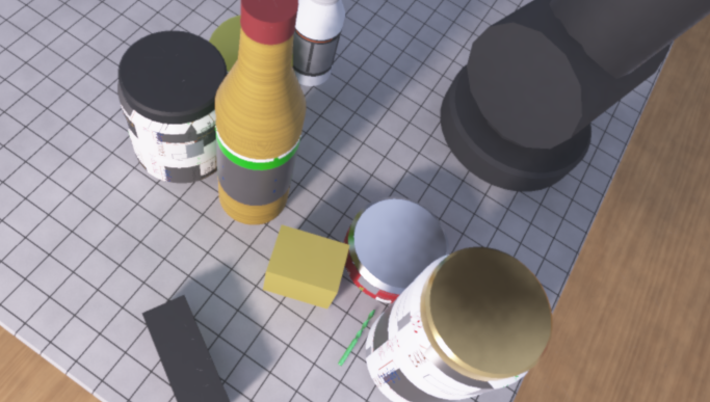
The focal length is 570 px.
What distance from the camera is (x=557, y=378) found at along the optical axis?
128.2 centimetres

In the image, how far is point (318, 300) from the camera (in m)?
0.45

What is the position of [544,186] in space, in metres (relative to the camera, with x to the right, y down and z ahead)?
(0.177, -0.014, 0.545)

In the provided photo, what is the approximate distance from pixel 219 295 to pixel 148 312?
6.1 centimetres

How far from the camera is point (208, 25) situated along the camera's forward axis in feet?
1.85

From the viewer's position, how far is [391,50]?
59.5 centimetres

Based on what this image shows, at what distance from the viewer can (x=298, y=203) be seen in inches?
19.71

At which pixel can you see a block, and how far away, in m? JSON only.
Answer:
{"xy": [306, 267], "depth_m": 0.426}

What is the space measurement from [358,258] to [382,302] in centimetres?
5.1

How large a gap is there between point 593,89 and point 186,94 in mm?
294

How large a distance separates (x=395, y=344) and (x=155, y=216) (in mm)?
230

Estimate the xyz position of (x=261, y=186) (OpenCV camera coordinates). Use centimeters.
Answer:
(-6.9, -1.1, 41.8)

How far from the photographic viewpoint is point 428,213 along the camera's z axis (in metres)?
0.48

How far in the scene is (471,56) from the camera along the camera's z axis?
47.8 centimetres

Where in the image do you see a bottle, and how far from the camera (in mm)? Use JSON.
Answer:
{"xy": [318, 26], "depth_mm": 483}

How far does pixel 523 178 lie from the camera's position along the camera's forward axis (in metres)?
0.52
